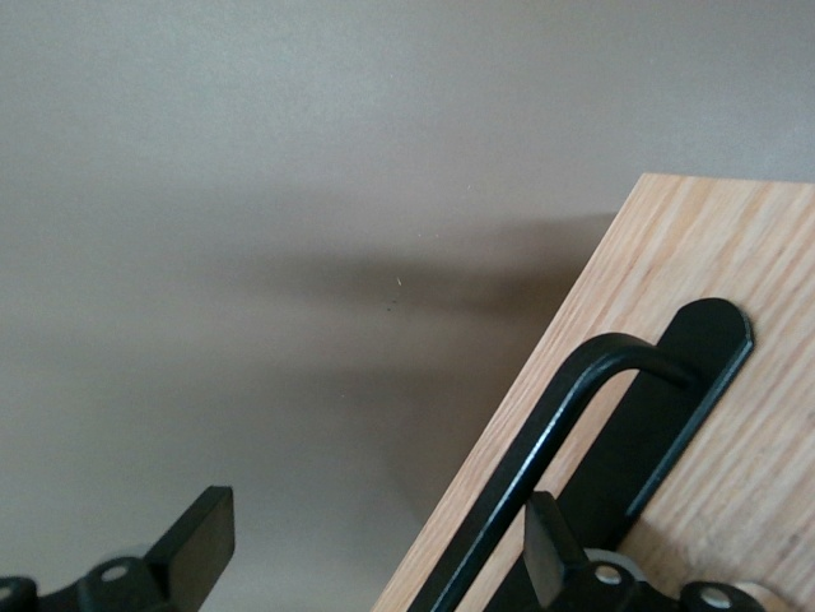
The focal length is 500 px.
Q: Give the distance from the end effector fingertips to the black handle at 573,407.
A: 6.9 cm
